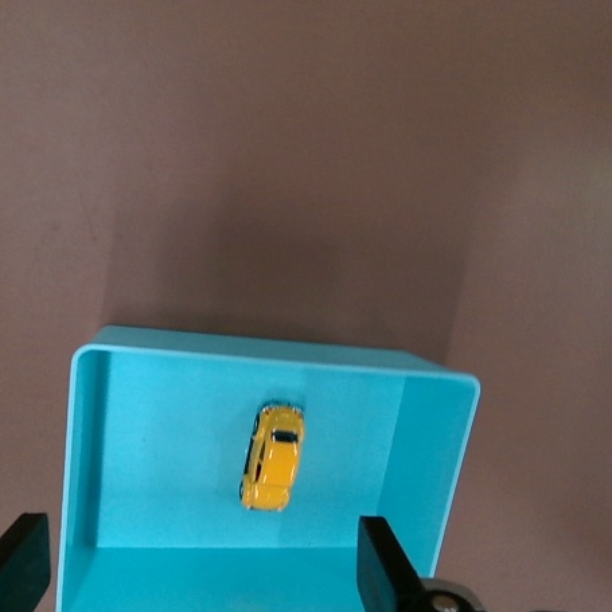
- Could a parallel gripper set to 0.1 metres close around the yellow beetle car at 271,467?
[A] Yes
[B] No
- A
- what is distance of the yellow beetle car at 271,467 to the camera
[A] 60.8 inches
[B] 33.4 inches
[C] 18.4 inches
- C
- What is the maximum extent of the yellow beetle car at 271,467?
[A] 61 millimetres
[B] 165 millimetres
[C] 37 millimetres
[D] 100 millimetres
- D
